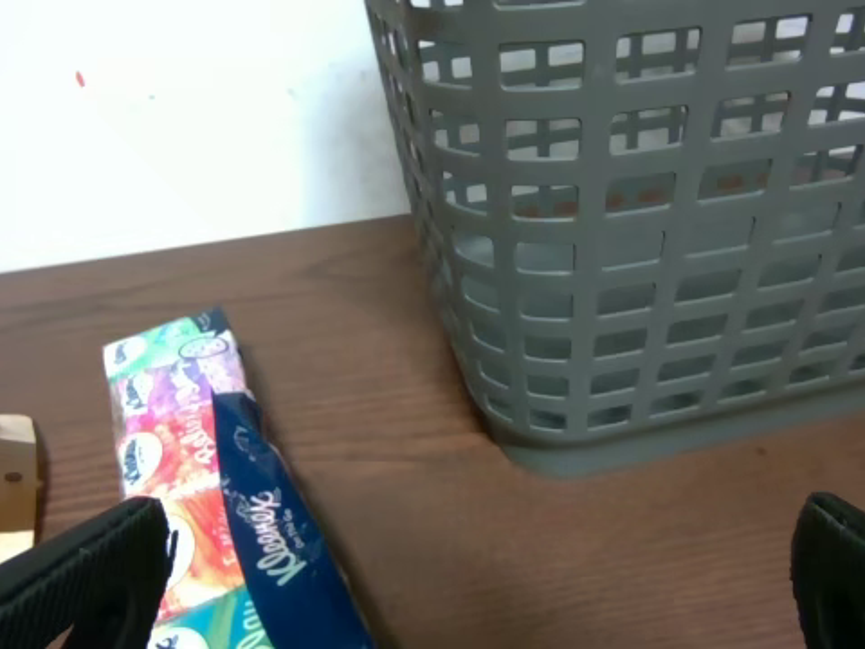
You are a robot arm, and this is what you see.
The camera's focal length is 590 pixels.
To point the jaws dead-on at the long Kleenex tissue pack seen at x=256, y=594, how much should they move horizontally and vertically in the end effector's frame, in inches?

left 2.6 in and down 4.0 in

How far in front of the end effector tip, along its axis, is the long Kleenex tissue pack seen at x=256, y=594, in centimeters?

7.0 cm

